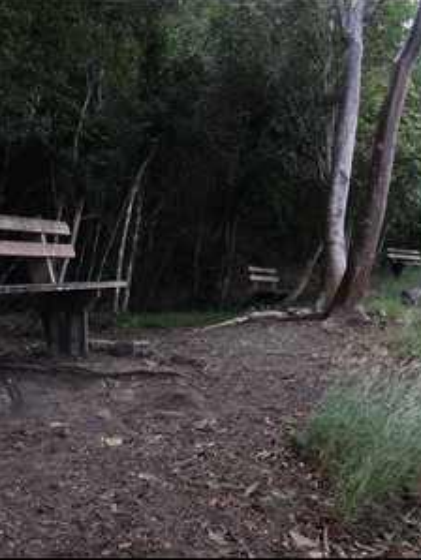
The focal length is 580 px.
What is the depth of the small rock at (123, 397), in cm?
351.1
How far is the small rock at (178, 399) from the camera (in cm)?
349.8
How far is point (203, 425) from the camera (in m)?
3.18
